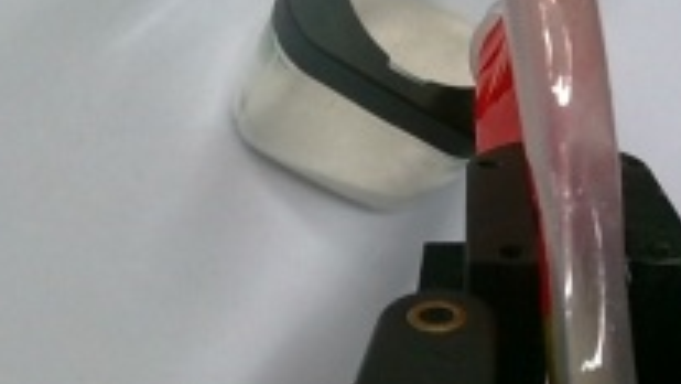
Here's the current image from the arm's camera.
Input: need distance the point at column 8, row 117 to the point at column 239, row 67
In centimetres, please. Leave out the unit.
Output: 7.0
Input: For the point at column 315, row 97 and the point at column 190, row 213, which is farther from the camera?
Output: point at column 190, row 213
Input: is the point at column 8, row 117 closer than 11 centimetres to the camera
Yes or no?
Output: no
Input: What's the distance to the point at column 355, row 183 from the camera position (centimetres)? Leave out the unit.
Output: 23.6
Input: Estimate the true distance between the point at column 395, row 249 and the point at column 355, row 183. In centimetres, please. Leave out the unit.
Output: 3.3
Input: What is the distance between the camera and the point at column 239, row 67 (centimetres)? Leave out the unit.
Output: 25.6
